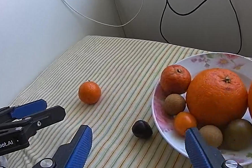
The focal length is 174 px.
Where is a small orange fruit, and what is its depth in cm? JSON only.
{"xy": [184, 123], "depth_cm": 16.6}
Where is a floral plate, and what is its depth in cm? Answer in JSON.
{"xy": [223, 59], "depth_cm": 23.8}
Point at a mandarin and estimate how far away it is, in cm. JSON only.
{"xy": [176, 79], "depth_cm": 19.7}
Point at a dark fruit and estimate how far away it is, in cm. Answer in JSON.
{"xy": [142, 129], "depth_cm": 19.9}
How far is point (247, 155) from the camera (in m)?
0.13
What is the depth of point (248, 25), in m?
0.38
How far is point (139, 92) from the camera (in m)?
0.27
